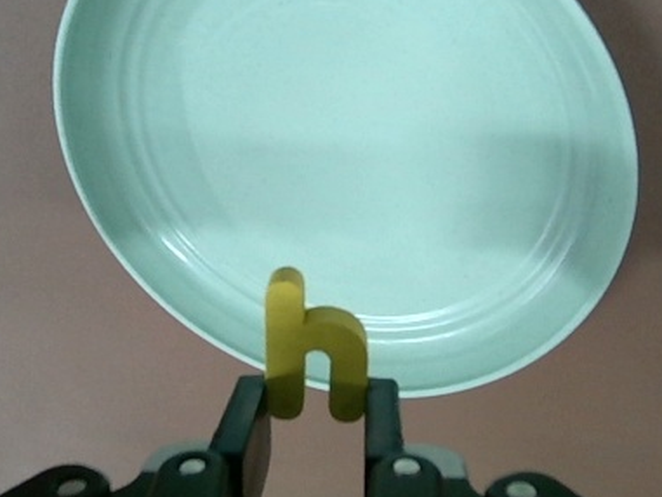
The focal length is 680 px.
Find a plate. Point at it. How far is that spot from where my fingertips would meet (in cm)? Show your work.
Where the fingertips would meet: at (315, 436), depth ≈ 16.4 cm
Plate: at (324, 73), depth ≈ 23.2 cm
Forward = object depth − fingertip depth = 23.2 − 16.4 = 6.8 cm
Right of the fingertips ≈ -0.1 cm
Down from the fingertips ≈ -9.9 cm
Distance = √(forward² + right² + down²) = √(6.8² + (-0.1)² + (-9.9)²) = 12.0 cm
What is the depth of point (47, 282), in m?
0.336
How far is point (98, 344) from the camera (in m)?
0.352
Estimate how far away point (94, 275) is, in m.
0.323
